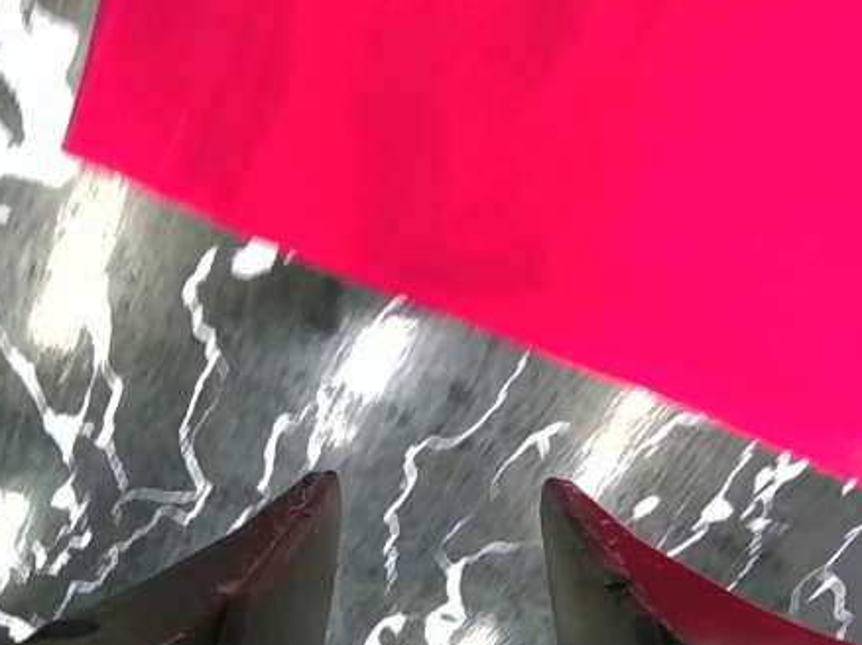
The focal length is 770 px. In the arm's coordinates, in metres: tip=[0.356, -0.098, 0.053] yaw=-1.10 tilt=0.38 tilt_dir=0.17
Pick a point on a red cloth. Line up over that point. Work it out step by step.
Red cloth: pixel (742, 166)
Where the gripper would land: (421, 393)
Error right in the image ≈ 0.069 m
Error up in the image ≈ 0.054 m
Image right, in the arm's axes = (cos(yaw), sin(yaw)) = (cos(-1.10), sin(-1.10)) = (0.454, -0.891)
Image up, in the arm's axes = (-sin(yaw), cos(yaw)) = (0.891, 0.454)
Move = error right * image right + error up * image up = 0.069 * (0.454, -0.891) + 0.054 * (0.891, 0.454) = (0.079, -0.037) m
New position = tip + move = (0.356, -0.098) + (0.079, -0.037) = (0.435, -0.135) m
Length of the move = sqrt(0.079^2 + (-0.037)^2) = 0.087 m
Already lined up (within 0.02 m)? 0.087 >= 0.02, so no
